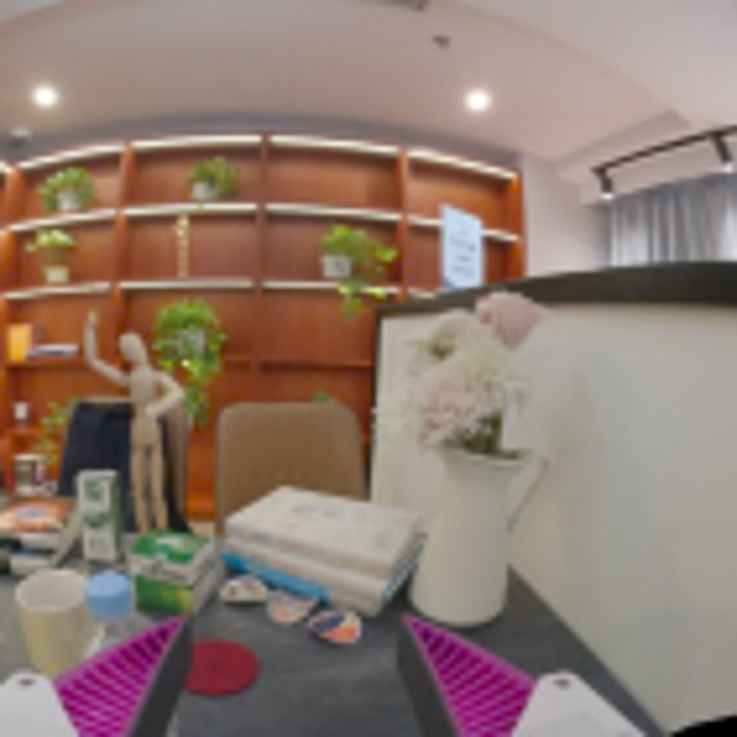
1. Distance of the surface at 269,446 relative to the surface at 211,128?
200.5 centimeters
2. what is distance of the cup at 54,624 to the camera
28.8 centimeters
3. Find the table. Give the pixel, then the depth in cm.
279,723, 30.8 centimeters
